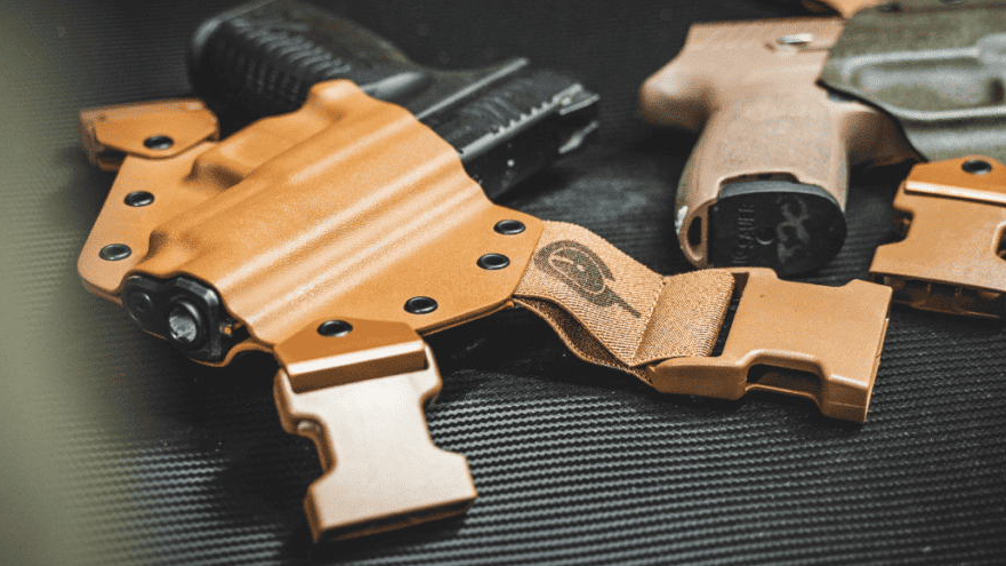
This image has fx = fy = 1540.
how far away is the holster mounting hardware at pixel column 957, row 238 from the camera in this shot
Use centimeters. -> about 46.4cm
how far away is the tan kydex holster from the camera in this shot
Use centimeters. -> about 43.9cm
how far away is the textured grip panel at pixel column 291, row 58 from the camera in this shot
Use centimeters. -> about 52.3cm
how far away is the plastic buckle at pixel column 793, row 345 from the camera in this shot
Use centimeters. -> about 42.2cm
how far away is the beige elastic webbing from the camera in this shot
Use centimeters. -> about 44.3cm
Is the beige elastic webbing more than 1.4cm in width? (yes/no) -> yes
Please tell me how long the plastic buckle at pixel column 793, row 345 is. Use centimeters. -> about 6.6cm
